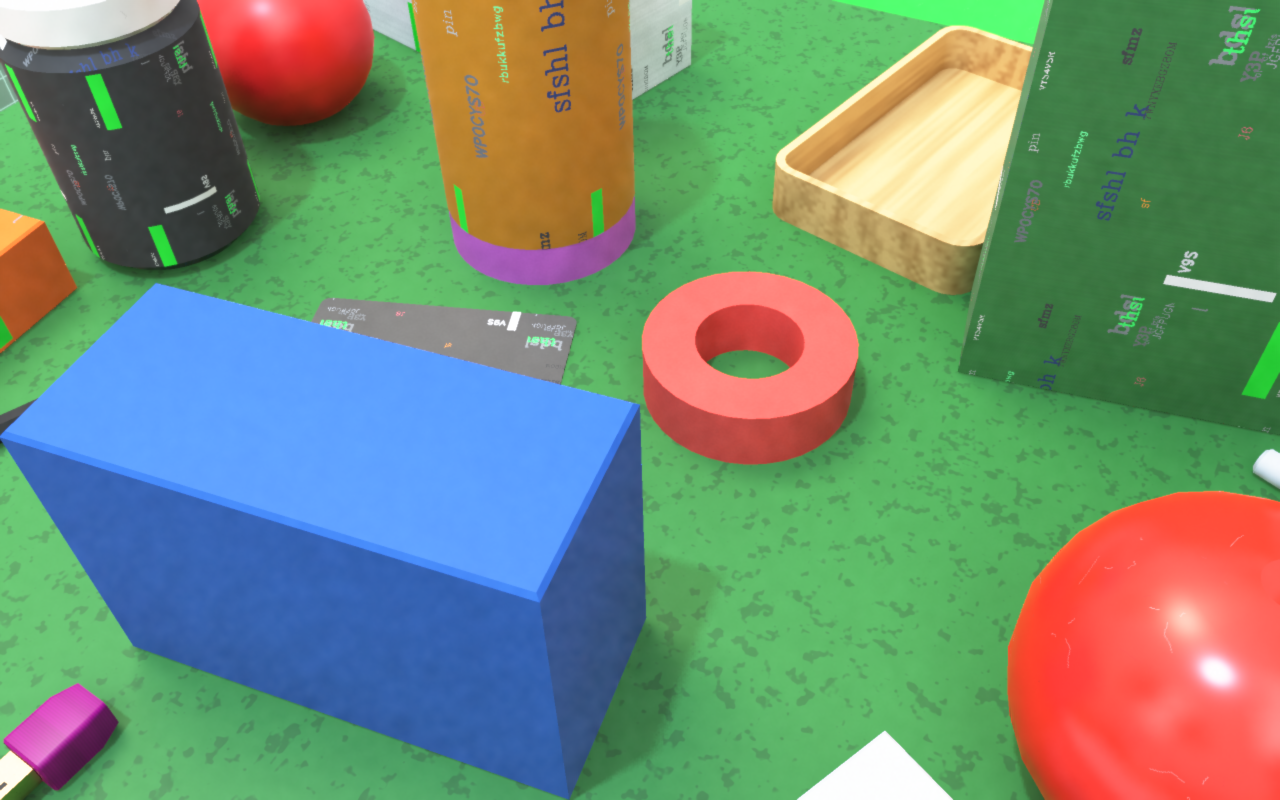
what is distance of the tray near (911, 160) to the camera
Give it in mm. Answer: about 417mm
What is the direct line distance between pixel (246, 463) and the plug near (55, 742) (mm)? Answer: about 91mm
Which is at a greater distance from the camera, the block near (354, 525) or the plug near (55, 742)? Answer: the plug
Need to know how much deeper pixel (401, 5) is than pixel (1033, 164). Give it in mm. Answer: about 188mm
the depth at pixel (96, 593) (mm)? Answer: about 293mm
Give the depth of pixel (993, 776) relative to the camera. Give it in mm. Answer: about 253mm
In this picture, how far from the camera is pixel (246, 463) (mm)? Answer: about 216mm
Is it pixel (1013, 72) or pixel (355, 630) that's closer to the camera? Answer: pixel (355, 630)
